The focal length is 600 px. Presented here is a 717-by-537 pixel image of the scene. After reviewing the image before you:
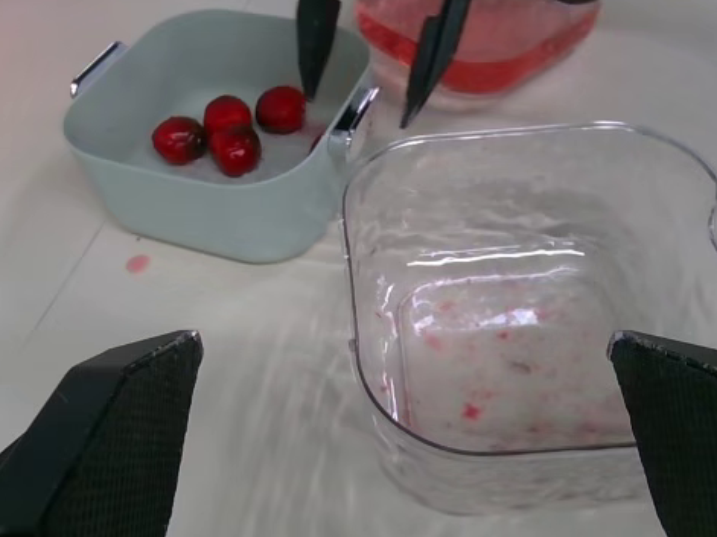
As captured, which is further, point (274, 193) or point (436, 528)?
point (274, 193)

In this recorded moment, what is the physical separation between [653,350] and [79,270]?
30.3 centimetres

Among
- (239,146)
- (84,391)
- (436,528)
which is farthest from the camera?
(239,146)

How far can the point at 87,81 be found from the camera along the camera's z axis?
34.1 centimetres

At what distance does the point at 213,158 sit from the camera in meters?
0.367

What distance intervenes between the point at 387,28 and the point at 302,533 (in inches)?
13.08

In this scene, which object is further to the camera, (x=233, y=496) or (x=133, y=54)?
(x=133, y=54)

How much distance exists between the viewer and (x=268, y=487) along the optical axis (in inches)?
9.39

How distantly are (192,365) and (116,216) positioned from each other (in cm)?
26.2

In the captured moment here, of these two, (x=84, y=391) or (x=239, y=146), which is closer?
(x=84, y=391)

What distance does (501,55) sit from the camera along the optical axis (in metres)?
0.393

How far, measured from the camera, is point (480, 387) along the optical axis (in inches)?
10.48

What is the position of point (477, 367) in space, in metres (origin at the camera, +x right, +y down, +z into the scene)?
(0.054, 0.046, 0.273)

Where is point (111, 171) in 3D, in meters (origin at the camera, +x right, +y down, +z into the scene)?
(-0.123, -0.048, 0.302)

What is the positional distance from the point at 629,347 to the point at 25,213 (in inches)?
13.92

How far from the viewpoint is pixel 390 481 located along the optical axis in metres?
0.239

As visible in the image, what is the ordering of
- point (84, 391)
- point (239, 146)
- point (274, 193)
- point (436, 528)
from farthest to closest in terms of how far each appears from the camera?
point (239, 146) > point (274, 193) > point (436, 528) > point (84, 391)

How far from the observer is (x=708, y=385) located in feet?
0.245

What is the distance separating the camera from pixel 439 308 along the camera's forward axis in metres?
0.296

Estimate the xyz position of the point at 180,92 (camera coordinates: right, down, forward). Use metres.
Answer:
(-0.119, -0.117, 0.408)

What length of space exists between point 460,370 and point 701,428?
19.8 centimetres

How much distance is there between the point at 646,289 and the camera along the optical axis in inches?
11.68

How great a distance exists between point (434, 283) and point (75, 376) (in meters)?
0.244
